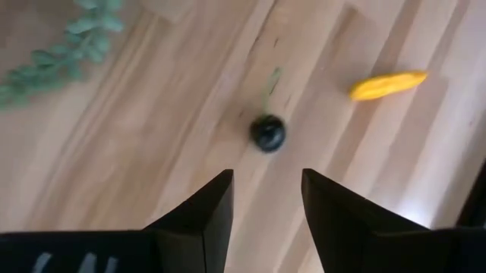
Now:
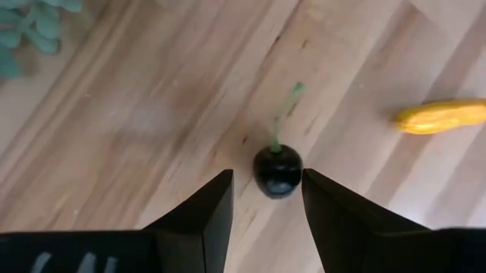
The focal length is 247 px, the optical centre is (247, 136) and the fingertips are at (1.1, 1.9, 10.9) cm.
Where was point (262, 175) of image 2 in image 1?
[256, 137]
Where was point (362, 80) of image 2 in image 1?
[322, 64]
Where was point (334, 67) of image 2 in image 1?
[300, 56]
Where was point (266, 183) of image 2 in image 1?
[260, 142]
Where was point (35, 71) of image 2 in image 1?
[88, 77]
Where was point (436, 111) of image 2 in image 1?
[378, 81]
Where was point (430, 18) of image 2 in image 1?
[366, 15]
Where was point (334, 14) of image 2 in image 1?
[295, 18]
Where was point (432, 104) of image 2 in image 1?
[377, 76]
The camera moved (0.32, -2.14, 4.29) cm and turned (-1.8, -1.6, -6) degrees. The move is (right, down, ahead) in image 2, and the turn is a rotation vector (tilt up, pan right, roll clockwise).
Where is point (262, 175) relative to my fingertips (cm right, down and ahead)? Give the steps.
Match in image 1: (256, 137)
Lens distortion: small
Corrected for the turn = (256, 137) rotated by (1.8, 1.6, 6) degrees = (263, 131)
Parallax in y = 131 - 175 = -44 px
Pixels from centre = 131 - 136 = -5 px
Depth = (focal length * move down - pixels from centre * move ahead) / parallax = (247 * (-2.14) - (-5) * 4.29) / (-44) = (-528.58 - (-21.45)) / (-44) = -507.13 / (-44) = 11.5 cm
Right of the camera = (x - centre x) * depth / focal length = (262 - 247) * 11.5 / 247 = 0.7 cm
Down from the camera = (y - centre y) * depth / focal length = (175 - 136) * 11.5 / 247 = 1.8 cm
From the fingertips = (right, down, depth) - fingertips = (0.7, 1.8, 11.5) - (1.1, 1.9, 10.9) = (-0.4, -0.1, 0.6) cm
Between the fingers? maybe
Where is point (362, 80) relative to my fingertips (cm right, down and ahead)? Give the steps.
Match in image 1: (322, 64)
Lens distortion: small
Corrected for the turn = (322, 64) rotated by (1.8, 1.6, 6) degrees = (338, 64)
Parallax in x = 338 - 362 = -24 px
Pixels from centre = 338 - 247 = 91 px
Depth = (focal length * move right - pixels from centre * move ahead) / parallax = (247 * 0.32 - 91 * 4.29) / (-24) = (79.04 - 390.39) / (-24) = -311.35 / (-24) = 13.0 cm
Right of the camera = (x - centre x) * depth / focal length = (362 - 247) * 13.0 / 247 = 6.1 cm
Down from the camera = (y - centre y) * depth / focal length = (80 - 136) * 13.0 / 247 = -2.9 cm
From the fingertips = (right, down, depth) - fingertips = (6.1, -2.9, 13.0) - (1.1, 1.9, 10.9) = (5.0, -4.8, 2.1) cm
Between the fingers? no
